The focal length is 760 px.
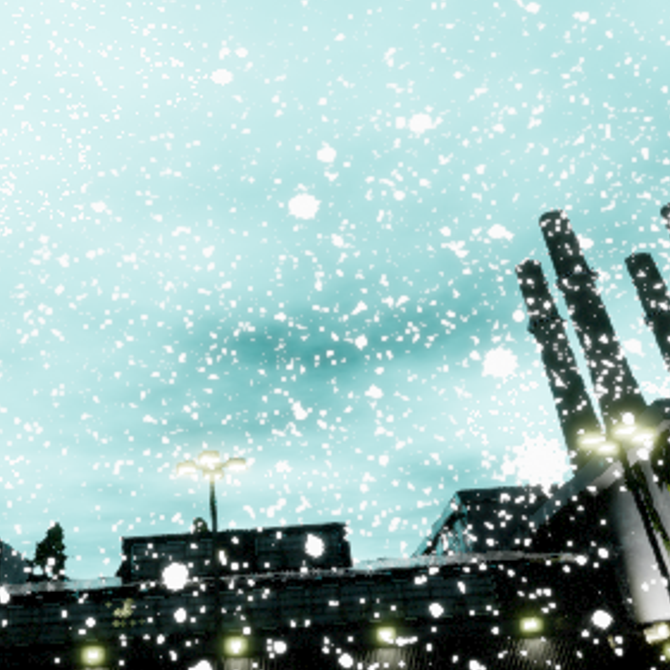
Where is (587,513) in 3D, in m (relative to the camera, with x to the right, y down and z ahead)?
(10.75, 7.45, 38.18)

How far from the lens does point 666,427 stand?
29.6m

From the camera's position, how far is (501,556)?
40.2 metres

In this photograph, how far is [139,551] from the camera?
38274mm

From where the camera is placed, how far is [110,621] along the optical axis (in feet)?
112

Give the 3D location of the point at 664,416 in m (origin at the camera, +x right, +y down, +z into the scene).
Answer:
(10.78, 2.35, 28.81)

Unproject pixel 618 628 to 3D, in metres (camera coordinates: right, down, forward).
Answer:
(11.14, 11.52, 36.33)

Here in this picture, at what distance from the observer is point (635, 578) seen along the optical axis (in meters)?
35.2

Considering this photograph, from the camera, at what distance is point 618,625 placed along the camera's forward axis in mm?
36344

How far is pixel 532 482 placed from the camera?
2.73m

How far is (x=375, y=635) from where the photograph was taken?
34805 mm

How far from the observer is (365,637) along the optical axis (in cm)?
3473
